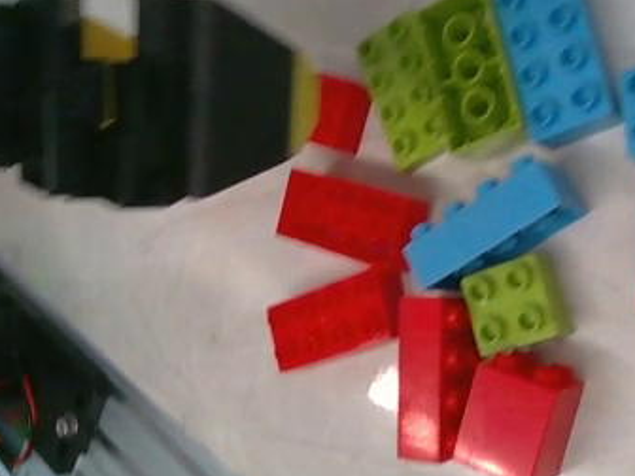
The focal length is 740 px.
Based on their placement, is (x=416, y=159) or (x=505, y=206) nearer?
(x=505, y=206)

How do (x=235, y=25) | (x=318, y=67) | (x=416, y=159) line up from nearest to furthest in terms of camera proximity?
(x=235, y=25), (x=416, y=159), (x=318, y=67)

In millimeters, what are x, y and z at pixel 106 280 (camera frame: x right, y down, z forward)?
(-124, 26, 451)

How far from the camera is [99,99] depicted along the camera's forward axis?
8.88 inches

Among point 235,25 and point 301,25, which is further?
point 301,25

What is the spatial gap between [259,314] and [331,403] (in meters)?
0.061

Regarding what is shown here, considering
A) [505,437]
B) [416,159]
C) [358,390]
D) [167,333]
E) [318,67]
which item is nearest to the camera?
[505,437]

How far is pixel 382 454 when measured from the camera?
32.5 centimetres

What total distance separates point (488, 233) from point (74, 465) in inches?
12.30

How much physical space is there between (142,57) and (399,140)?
13.0 centimetres

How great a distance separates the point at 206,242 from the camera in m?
0.402

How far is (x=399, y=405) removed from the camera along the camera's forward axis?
0.938 ft

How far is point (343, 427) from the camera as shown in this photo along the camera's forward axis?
1.112 ft

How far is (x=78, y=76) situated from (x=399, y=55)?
14.6 cm

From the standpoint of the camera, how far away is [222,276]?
1.290ft

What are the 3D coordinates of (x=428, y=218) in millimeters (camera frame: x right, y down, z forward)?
(48, -8, 319)

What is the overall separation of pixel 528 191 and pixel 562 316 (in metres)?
0.050

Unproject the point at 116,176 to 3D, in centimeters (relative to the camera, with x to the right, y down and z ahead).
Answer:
(-6.0, -1.8, 23.0)

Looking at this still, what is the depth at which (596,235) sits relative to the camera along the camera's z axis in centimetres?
27.5

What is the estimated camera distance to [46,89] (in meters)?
0.220

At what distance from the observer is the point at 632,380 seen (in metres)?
0.262

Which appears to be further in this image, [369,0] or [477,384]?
[369,0]

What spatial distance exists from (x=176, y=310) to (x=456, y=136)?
194 millimetres
